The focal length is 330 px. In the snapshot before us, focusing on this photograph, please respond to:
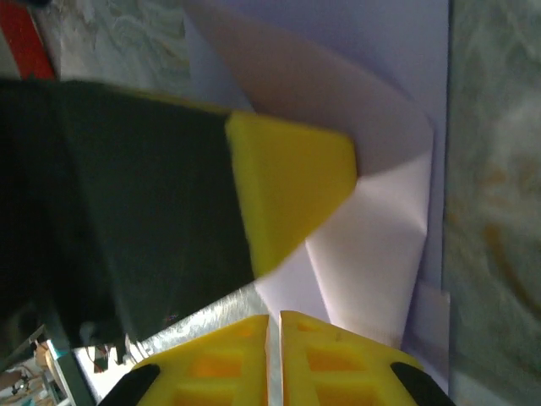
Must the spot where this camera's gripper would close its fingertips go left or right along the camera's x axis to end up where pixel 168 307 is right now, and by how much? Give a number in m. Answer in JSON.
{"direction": "left", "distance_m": 0.023}

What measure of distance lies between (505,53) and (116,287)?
90mm

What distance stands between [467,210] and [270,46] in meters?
0.072

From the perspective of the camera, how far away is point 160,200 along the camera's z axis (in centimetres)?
6.4

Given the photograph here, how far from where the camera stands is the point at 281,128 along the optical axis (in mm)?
68

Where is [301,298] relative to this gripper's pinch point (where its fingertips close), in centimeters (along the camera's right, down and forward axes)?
(1.0, 0.0, 2.9)

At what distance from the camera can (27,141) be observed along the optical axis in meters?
0.066

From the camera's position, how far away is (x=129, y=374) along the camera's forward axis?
61mm

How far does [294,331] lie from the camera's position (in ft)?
0.255

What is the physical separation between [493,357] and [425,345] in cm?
1.6

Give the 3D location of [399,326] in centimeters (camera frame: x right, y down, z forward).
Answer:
(3.7, 3.6, 9.5)

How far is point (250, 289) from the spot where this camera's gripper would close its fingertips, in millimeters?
54

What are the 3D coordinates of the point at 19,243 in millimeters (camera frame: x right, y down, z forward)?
(-54, 9, 70)

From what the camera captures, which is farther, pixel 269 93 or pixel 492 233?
pixel 269 93

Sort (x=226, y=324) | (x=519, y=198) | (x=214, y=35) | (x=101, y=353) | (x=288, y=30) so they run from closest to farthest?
(x=519, y=198)
(x=288, y=30)
(x=214, y=35)
(x=226, y=324)
(x=101, y=353)

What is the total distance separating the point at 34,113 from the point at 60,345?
0.054 metres

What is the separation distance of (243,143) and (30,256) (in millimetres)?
53

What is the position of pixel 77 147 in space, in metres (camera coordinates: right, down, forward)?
(-0.036, -0.010, 0.061)

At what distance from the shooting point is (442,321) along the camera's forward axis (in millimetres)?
85

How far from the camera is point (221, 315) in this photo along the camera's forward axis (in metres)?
0.174

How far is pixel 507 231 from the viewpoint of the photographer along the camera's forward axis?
6.9 cm

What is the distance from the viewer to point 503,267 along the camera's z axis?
0.071 m

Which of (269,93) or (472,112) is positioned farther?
(269,93)

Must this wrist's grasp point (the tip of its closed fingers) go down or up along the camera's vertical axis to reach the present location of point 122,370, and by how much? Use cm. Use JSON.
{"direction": "down", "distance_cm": 16.8}

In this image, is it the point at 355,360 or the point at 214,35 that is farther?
the point at 214,35

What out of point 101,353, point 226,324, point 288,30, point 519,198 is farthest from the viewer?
point 101,353
